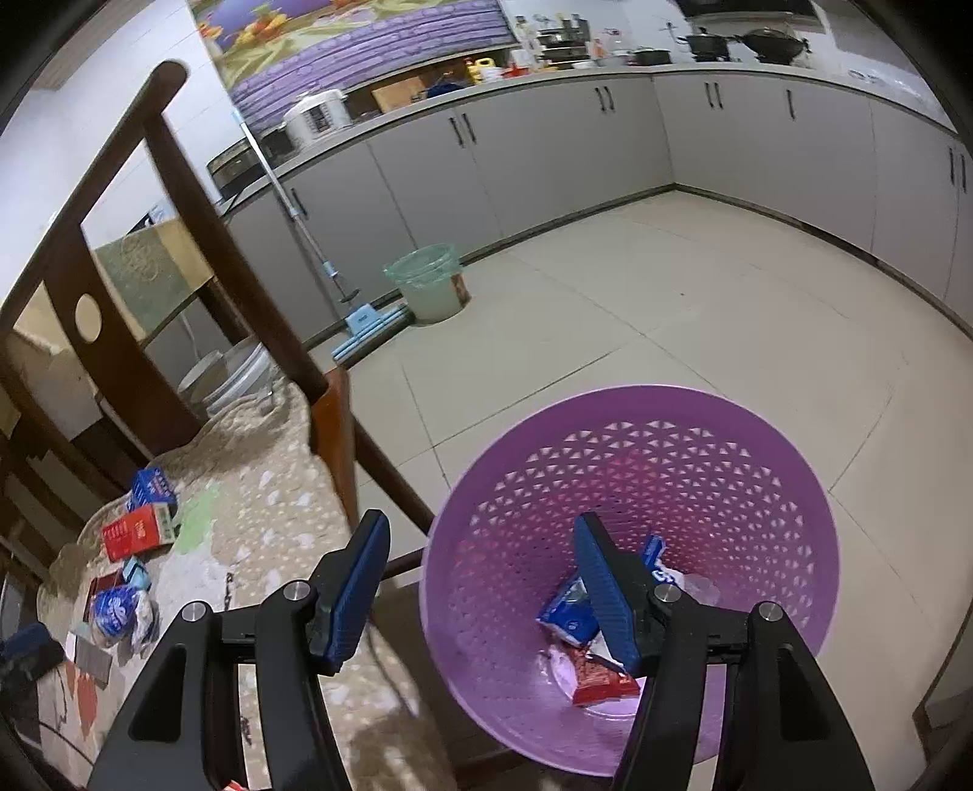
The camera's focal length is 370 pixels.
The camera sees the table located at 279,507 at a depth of 8.8 in.
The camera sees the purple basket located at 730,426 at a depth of 7.5 in.
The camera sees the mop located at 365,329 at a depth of 49.5 in.
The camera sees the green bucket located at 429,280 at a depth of 45.8 in.
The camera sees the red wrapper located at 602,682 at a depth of 10.7 in.
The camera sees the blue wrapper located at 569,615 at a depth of 12.1 in.
